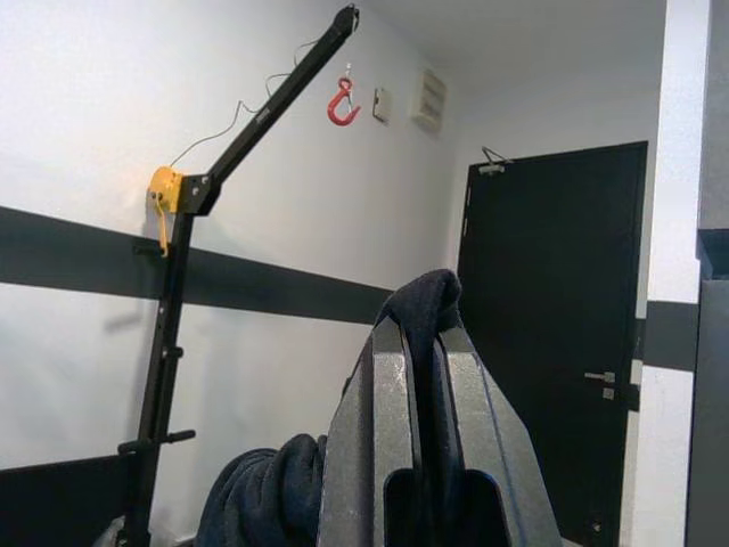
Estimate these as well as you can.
**Give the depth of the point at (410,292) relative to the camera. Roughly is fine. Say it as you would aloud.**
Ninety-seven millimetres.

**Can you tell how far the point at (450,456) is from the camera? Roughly is fine. Say it as you would aloud.**
Seventy millimetres.

**What is the true 3D distance from the point at (406,385) to the point at (702,223)? Roughly is fine. Say it as you would aloud.**
One thousand four hundred thirty millimetres.

**Checking: how far is the point at (702,223) from my camera right now? Roughly is fine. Say it as you would aloud.**
One thousand two hundred three millimetres.

**The point at (406,385) is how far from the camera? Roughly is fine. Say it as you would aloud.**
Seventy-six millimetres.

